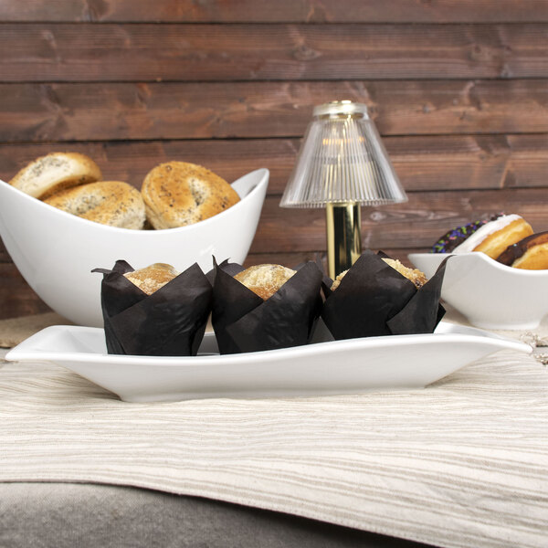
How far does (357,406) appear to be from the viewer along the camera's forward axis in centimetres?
44

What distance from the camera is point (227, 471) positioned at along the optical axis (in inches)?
13.5

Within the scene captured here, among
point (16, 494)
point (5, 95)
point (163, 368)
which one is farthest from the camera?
point (5, 95)

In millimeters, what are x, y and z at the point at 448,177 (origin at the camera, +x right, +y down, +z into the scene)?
(417, -230, 1396)

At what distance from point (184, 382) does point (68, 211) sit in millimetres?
480

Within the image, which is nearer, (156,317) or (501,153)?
(156,317)

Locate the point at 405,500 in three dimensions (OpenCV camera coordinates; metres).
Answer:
(0.07, 0.13, 0.33)

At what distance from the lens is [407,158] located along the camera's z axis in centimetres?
138

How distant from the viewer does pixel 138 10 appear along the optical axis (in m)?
1.28

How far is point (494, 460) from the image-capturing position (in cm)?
35

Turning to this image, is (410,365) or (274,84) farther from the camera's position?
(274,84)

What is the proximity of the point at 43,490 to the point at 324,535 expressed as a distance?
0.55 ft

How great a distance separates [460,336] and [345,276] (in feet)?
0.36

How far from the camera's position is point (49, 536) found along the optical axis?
342mm

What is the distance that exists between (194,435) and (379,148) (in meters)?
0.75

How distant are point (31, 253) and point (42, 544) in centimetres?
53

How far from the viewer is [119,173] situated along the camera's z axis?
1.31 meters

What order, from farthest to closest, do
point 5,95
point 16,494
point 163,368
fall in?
point 5,95
point 163,368
point 16,494

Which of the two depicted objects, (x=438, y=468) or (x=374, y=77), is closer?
(x=438, y=468)

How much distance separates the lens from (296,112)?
52.9 inches

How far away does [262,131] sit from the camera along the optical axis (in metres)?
1.34

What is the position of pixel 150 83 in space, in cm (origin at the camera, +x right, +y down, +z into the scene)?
(-27, -42, 130)

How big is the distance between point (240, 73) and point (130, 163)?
0.32 meters
